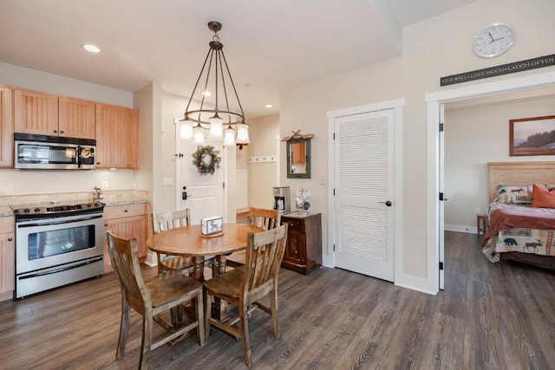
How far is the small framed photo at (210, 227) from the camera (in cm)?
229.7
